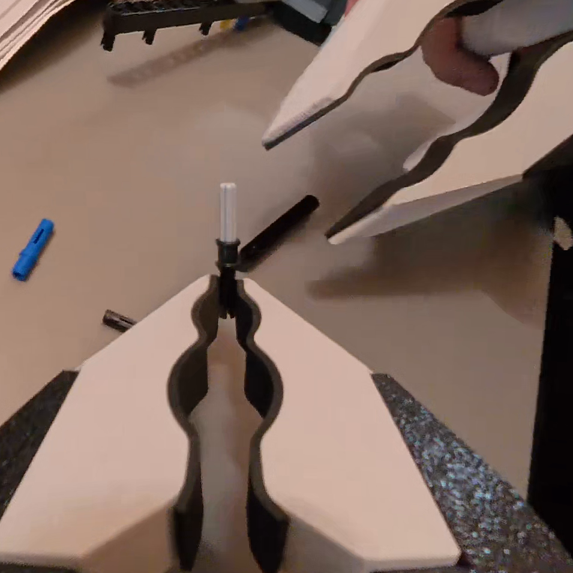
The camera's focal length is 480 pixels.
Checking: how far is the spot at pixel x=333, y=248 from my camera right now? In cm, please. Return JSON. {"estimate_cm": 23.1}
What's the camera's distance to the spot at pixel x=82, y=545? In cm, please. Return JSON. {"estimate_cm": 5.9}
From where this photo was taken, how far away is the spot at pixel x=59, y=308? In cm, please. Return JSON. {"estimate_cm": 15.6}
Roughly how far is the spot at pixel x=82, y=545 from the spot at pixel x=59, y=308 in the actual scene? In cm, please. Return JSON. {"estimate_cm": 11.3}
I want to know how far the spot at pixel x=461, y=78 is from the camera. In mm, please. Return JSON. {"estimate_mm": 225}
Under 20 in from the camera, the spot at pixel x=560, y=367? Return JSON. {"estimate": true}
